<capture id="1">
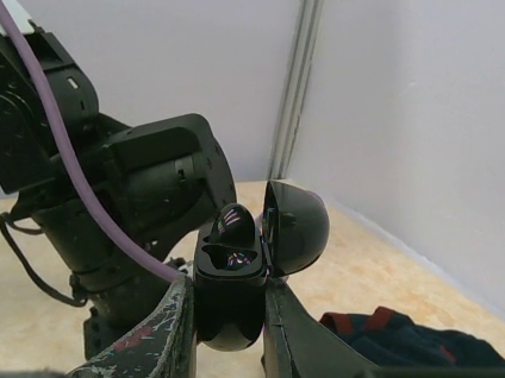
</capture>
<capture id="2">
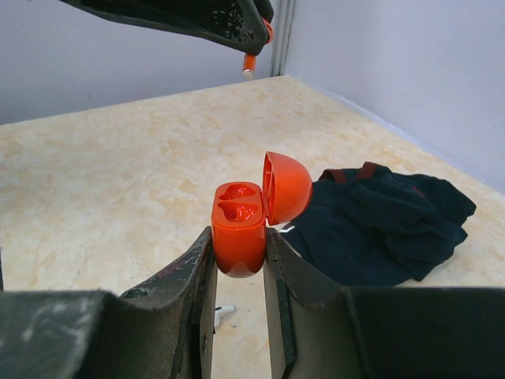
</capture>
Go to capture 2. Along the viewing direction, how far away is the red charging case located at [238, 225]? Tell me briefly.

Maybe 10.8 centimeters.

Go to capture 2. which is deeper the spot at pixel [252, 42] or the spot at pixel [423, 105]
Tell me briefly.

The spot at pixel [423, 105] is further away.

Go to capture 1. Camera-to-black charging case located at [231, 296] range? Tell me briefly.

It's 12.2 centimeters away.

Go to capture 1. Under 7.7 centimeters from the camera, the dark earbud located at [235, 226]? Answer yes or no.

No

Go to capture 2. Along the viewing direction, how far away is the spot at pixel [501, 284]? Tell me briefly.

Roughly 38.2 centimeters from the viewpoint.

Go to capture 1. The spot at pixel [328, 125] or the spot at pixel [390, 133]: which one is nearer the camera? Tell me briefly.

The spot at pixel [390, 133], I think.

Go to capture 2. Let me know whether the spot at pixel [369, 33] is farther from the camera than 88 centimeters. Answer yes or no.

No

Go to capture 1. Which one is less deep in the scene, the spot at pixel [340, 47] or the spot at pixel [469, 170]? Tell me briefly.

That's the spot at pixel [469, 170].

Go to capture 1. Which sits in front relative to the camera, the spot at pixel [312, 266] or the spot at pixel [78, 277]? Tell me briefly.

The spot at pixel [78, 277] is nearer the lens.

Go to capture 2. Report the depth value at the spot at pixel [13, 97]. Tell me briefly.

About 61.6 centimeters.

